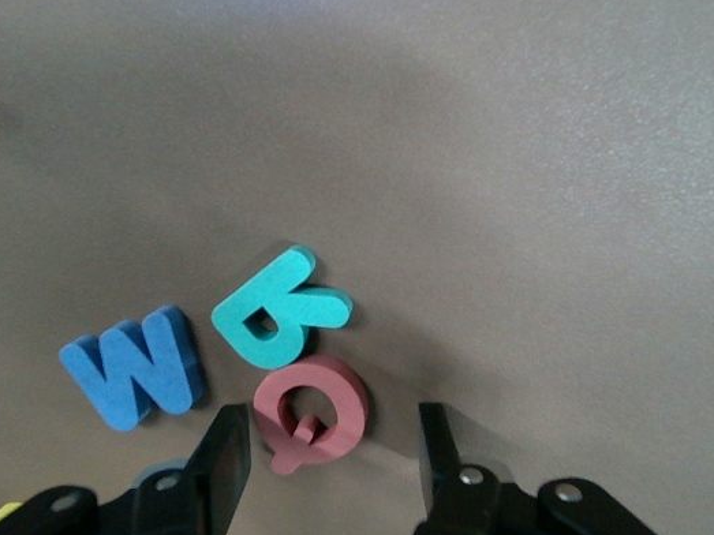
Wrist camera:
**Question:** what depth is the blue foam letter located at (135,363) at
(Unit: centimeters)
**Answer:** The depth is 15.2 cm.

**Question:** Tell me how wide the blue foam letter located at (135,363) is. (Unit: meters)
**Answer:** Best guess: 0.035 m.

